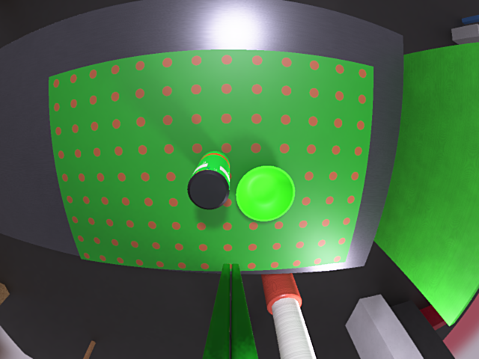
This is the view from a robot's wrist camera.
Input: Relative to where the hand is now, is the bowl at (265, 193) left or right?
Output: Right.
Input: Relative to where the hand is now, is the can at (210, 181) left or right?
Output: Left.
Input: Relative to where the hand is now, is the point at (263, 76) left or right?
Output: Right.
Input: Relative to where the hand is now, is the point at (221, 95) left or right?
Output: Left.
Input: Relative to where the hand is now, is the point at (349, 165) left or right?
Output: Right.
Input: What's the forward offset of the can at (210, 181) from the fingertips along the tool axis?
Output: Approximately 14.0 cm.
